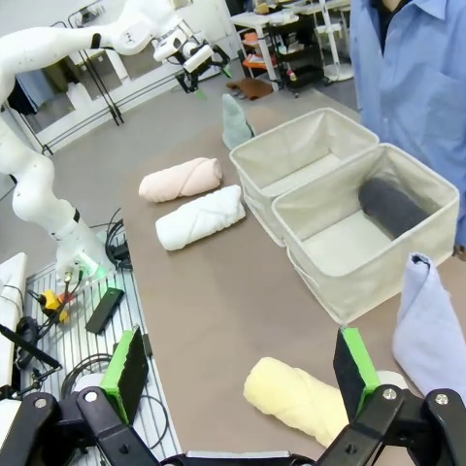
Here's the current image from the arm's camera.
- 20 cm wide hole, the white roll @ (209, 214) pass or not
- yes
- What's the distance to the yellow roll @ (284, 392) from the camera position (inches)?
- Roughly 18.2 in from the viewpoint.
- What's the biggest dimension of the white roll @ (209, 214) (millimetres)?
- I'd guess 203 mm.
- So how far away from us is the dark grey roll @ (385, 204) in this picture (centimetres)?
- It's about 64.2 cm away.
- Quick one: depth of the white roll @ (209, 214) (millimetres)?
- It's 792 mm away.
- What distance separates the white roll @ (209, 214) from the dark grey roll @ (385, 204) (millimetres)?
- I get 382 mm.
